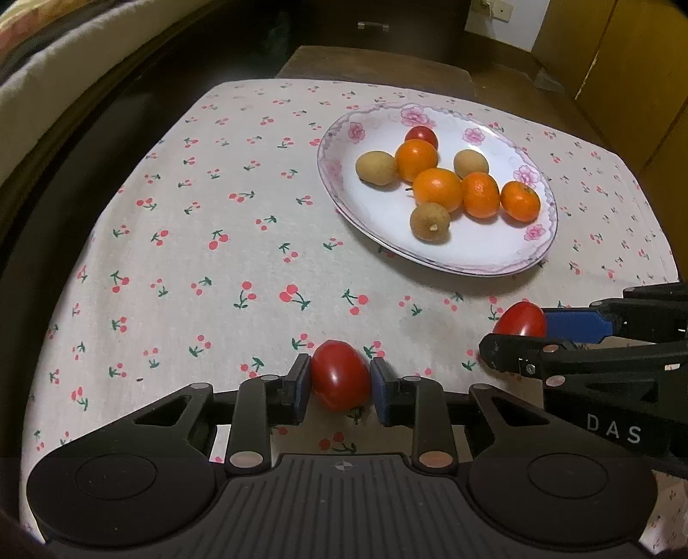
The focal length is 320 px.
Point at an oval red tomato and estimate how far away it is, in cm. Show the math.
Position in the image: (340, 379)
Endpoints: (321, 344), (353, 407)
Span in the image = sqrt((353 - 321)**2 + (407 - 344)**2) = 71 px
True span ~ 3.4 cm
Distance = focal length * true span / span in the image = 320 * 3.4 / 71 = 15.3 cm
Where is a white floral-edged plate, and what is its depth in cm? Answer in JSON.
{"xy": [500, 247], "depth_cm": 20.9}
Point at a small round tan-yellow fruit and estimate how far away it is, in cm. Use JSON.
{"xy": [376, 167], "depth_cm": 21.2}
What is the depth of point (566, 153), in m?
0.295
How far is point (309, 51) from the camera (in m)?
0.396
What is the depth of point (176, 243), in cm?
20.1
